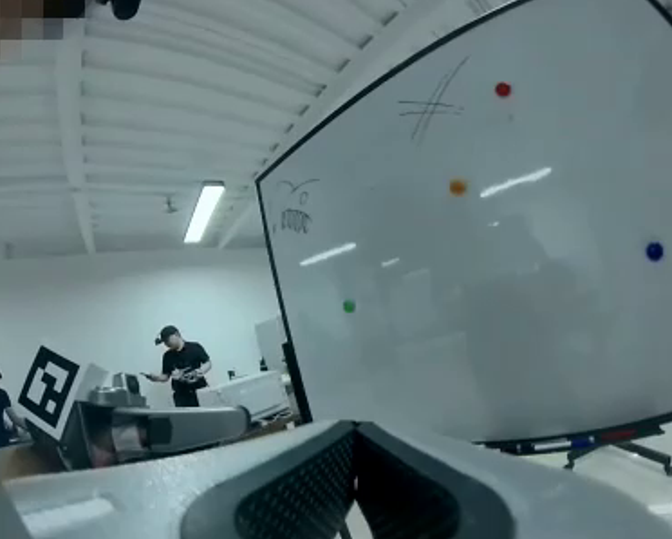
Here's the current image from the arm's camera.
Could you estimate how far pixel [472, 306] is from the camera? about 47.9 cm
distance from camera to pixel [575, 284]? about 36.2 cm
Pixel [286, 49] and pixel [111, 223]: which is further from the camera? pixel [111, 223]
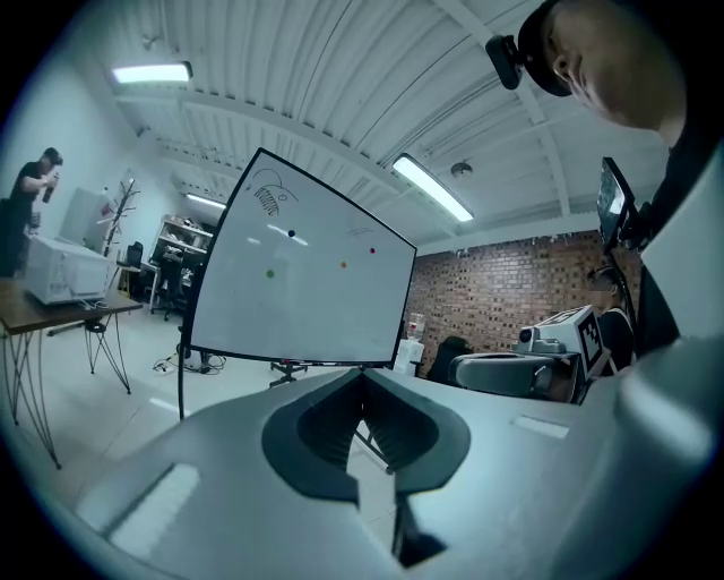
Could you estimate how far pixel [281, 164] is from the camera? about 64.1 cm
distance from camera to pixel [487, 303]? about 200.4 cm
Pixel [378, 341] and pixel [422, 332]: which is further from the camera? pixel [422, 332]
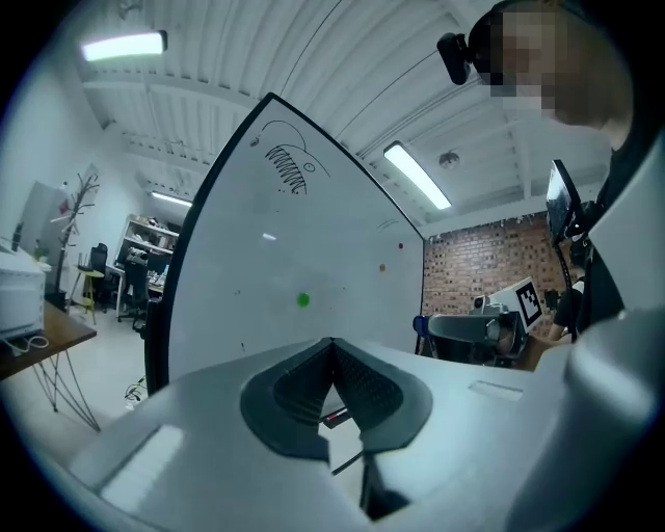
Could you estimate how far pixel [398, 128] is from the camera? about 124.7 cm
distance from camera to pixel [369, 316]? about 53.1 cm
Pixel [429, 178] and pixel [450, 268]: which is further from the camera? pixel [450, 268]
